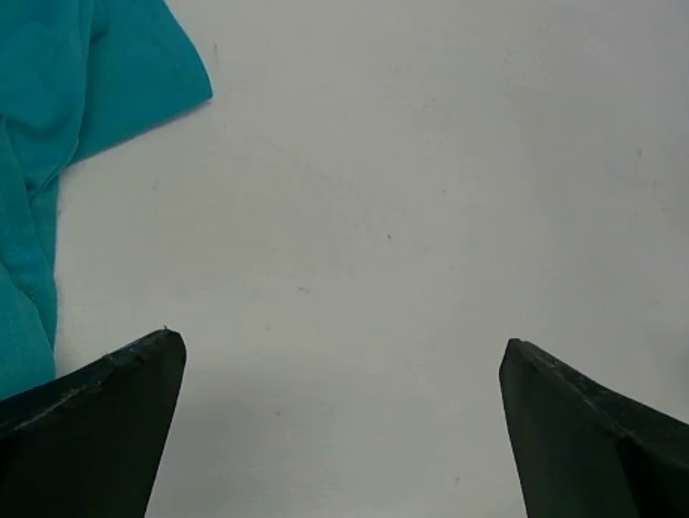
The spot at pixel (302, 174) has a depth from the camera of 38.4 centimeters.
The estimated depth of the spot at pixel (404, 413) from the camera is 39.7 centimeters.
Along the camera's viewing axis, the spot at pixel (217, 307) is 34.2 centimeters out.
